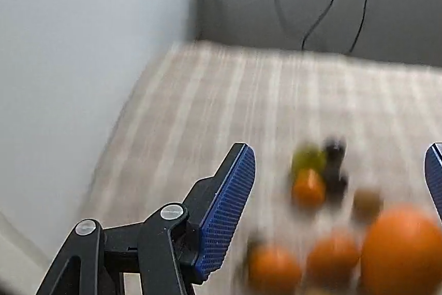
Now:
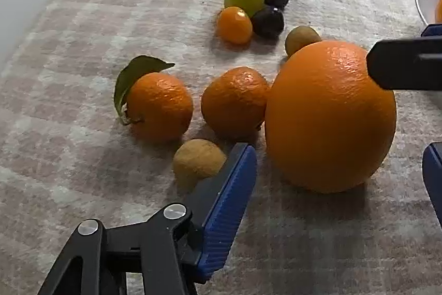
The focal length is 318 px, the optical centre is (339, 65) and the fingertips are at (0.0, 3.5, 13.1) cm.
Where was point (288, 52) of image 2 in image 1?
[356, 208]
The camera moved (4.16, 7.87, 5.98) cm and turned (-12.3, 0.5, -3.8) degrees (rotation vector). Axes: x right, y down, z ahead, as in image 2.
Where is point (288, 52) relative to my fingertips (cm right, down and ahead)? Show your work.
Same point in image 1: (356, 208)
Lens distortion: too large to triangulate
Estimated depth ~ 21.3 cm
Right of the camera = (x - centre x) * depth / focal length = (288 - 339) * 21.3 / 318 = -3.4 cm
Down from the camera = (y - centre y) * depth / focal length = (52 - 65) * 21.3 / 318 = -0.9 cm
From the fingertips = (right, down, depth) - fingertips = (-3.4, -0.9, 21.3) - (0.0, 3.5, 13.1) = (-3.4, -4.4, 8.2) cm
Between the fingers? no
